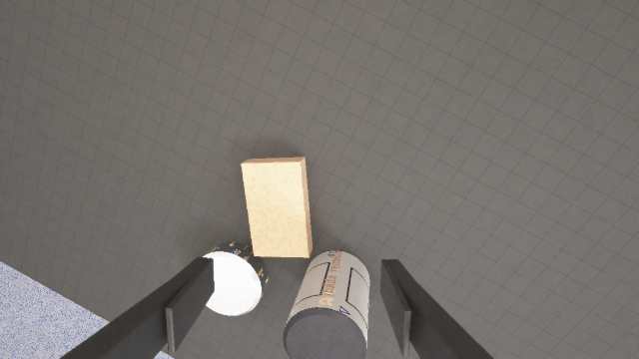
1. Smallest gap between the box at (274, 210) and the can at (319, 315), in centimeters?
1
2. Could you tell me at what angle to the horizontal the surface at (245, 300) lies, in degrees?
0
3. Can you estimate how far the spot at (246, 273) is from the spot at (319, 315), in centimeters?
12
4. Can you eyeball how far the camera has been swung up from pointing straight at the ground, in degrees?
19
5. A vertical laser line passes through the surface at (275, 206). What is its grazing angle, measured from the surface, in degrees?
90
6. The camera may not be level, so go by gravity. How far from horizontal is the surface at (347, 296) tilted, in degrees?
90
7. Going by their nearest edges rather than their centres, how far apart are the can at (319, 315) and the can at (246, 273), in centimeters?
5
